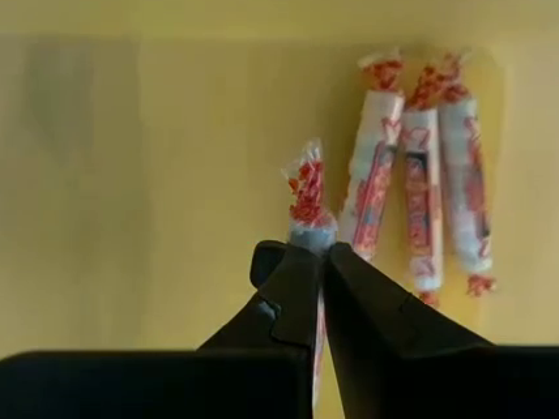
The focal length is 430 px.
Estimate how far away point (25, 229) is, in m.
0.126
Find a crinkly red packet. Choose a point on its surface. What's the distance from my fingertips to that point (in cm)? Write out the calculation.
Where the fingertips would meet: pixel (328, 264), depth ≈ 10.9 cm
Crinkly red packet: pixel (459, 103), depth ≈ 13.7 cm
Ahead = object depth − fingertip depth = 13.7 − 10.9 = 2.8 cm
Right of the fingertips ≈ 4.5 cm
Down from the fingertips ≈ -4.7 cm
Total distance = √(ahead² + right² + down²) = √(2.8² + 4.5² + (-4.7)²) = 7.1 cm
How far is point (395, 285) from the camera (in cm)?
8.2
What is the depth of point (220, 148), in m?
0.133
